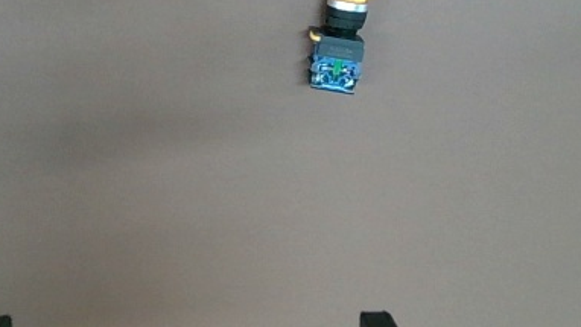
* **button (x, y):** (339, 40)
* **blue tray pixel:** No blue tray visible.
